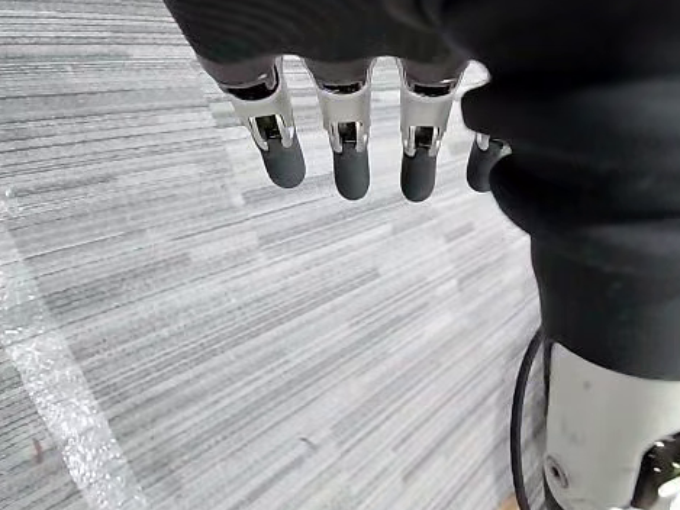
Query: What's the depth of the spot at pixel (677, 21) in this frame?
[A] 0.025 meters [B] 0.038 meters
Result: [B]
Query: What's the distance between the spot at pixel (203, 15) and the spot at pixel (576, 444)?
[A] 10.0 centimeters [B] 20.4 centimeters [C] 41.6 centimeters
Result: [A]
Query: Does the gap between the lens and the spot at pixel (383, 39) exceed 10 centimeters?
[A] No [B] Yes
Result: [A]
